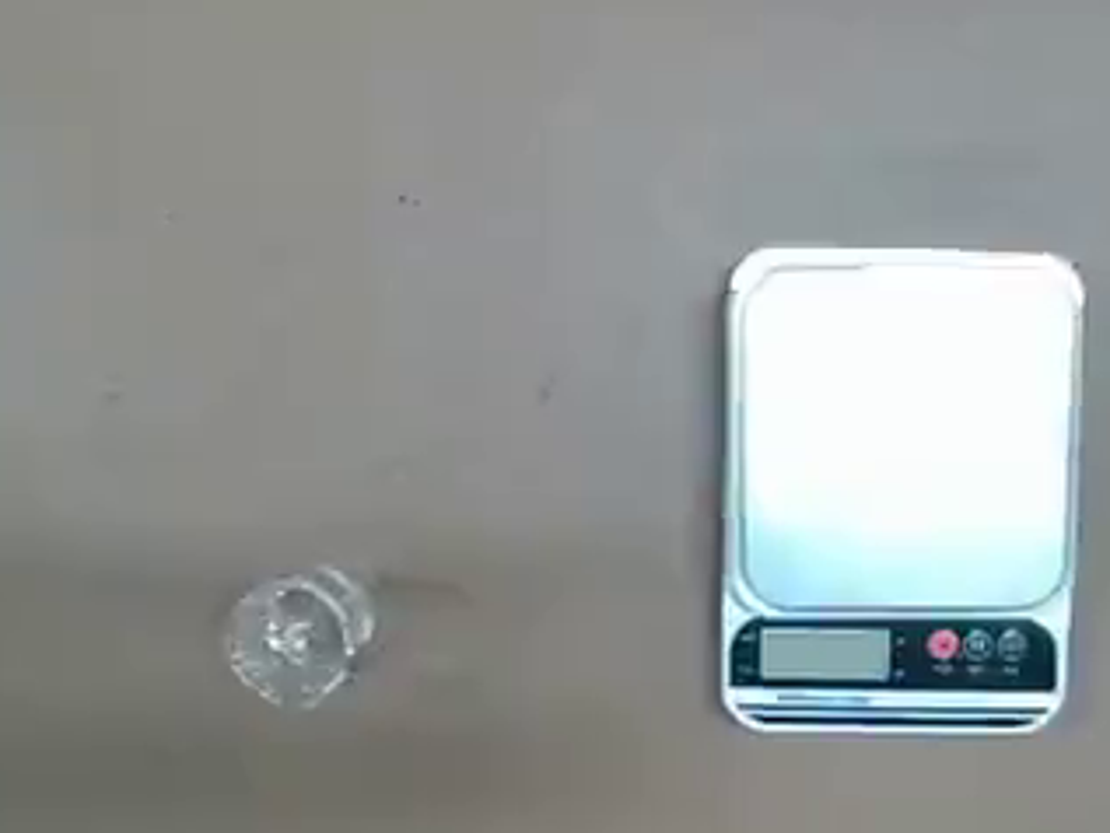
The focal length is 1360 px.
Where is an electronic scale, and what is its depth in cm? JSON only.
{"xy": [905, 379], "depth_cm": 54.8}
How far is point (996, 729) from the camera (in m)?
0.582
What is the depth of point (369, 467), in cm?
58.4
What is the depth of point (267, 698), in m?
0.596
